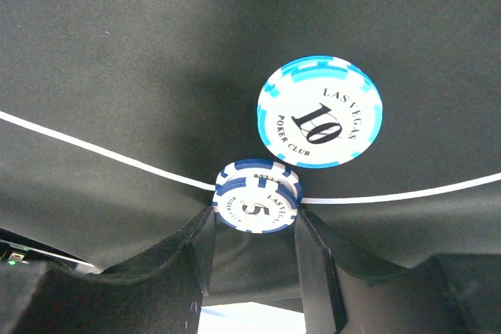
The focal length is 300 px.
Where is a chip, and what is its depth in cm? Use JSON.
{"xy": [319, 108], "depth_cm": 9.5}
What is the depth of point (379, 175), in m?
0.128
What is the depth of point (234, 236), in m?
0.166
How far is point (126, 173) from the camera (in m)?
0.141
